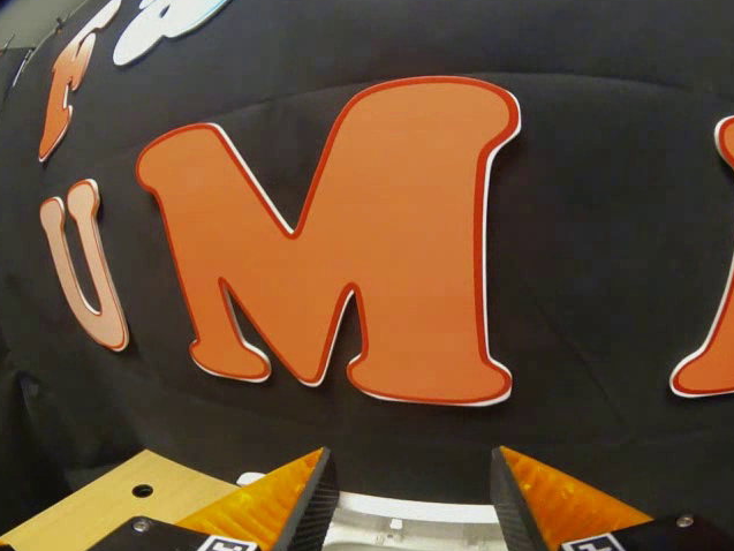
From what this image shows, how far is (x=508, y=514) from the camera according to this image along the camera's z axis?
9.1 centimetres

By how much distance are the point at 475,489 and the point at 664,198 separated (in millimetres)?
391

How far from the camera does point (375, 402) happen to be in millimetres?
333

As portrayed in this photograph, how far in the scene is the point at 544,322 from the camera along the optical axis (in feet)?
0.824

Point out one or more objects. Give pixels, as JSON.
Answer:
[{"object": "table", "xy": [97, 518]}, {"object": "open garbage bin", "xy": [466, 529]}]

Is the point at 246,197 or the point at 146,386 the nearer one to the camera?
the point at 246,197

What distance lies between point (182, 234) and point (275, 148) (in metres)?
0.139

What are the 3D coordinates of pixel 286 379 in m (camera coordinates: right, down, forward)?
(-0.085, 0.120, 0.360)

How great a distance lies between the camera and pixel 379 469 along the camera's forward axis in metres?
0.383

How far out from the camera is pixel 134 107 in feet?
1.032

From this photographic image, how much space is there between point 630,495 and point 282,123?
0.583m

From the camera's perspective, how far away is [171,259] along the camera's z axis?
0.350m

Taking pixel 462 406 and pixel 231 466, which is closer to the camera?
pixel 462 406

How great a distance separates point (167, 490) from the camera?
576 mm

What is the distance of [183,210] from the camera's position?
0.316 metres

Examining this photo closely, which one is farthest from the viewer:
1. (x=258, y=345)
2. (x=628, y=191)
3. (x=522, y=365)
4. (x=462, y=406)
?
(x=258, y=345)

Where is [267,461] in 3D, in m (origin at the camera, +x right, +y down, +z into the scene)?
(-0.156, 0.306, 0.468)

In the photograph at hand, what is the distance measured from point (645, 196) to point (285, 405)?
1.335ft
